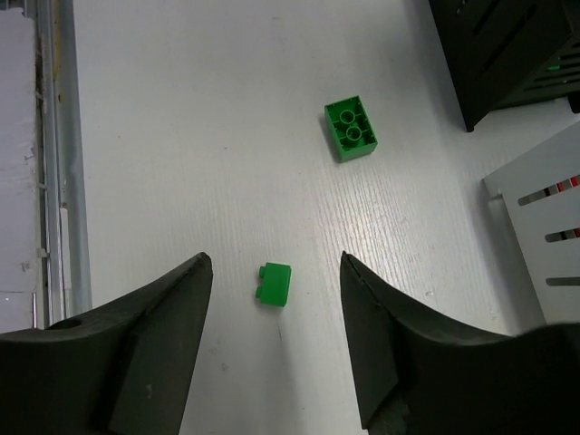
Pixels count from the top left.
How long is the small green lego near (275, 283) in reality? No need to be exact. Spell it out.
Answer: Three centimetres.
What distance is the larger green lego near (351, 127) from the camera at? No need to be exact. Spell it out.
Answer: Thirty centimetres.
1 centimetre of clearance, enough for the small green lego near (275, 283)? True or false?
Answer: False.
